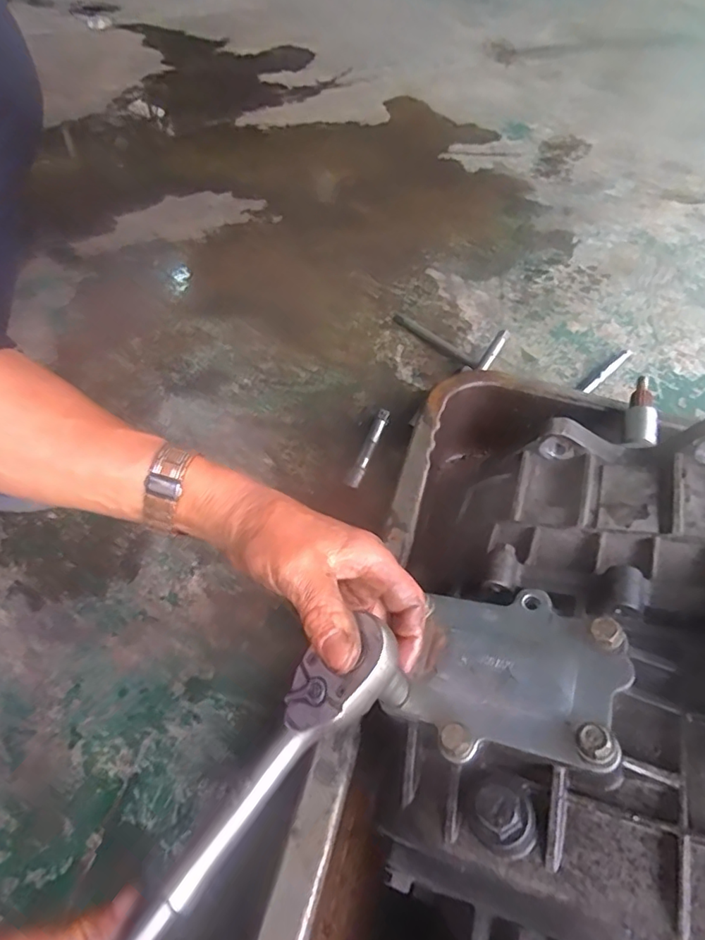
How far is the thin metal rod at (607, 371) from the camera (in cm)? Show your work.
Opposite edges: (581, 392), (629, 349)
True size ≈ 8.4 cm
Apparent size = √((629 - 581)² + (392 - 349)²) = 64 px
Focal length ≈ 530 px
Distance = focal length × true size / apparent size = 530 × 8.4 / 64 = 69.6 cm
